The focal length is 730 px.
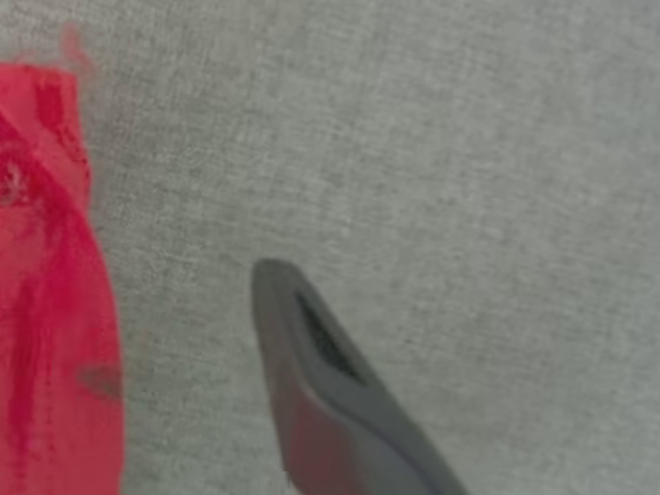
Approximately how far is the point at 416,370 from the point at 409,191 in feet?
0.133

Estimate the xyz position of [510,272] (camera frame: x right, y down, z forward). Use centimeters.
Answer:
(3.9, 0.6, 18.7)

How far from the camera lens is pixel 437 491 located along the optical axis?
0.256 feet

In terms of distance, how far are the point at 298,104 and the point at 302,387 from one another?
8.7 centimetres

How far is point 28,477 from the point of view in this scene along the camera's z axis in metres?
0.139

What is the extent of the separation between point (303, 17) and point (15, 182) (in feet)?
0.234

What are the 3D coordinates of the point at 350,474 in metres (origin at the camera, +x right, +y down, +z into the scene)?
(0.002, 0.024, 0.081)

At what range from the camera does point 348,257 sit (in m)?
0.169

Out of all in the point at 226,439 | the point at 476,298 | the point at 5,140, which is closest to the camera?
the point at 5,140

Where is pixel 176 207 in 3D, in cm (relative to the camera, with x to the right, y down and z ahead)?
(-3.1, -0.8, 15.2)

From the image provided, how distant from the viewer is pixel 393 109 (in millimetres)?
171

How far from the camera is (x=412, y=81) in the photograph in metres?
0.173

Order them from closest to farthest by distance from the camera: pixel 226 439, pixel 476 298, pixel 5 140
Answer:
pixel 5 140, pixel 226 439, pixel 476 298

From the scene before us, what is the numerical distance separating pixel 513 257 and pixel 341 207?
4.4 cm

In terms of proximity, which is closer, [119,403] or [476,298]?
[119,403]

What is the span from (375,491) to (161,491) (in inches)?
3.62

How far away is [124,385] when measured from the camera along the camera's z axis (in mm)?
150

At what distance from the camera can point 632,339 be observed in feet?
0.667

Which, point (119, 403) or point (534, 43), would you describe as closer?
point (119, 403)

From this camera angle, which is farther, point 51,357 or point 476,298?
point 476,298

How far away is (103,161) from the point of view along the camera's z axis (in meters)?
0.144

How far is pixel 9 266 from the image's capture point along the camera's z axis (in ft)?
0.433

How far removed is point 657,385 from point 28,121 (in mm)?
164
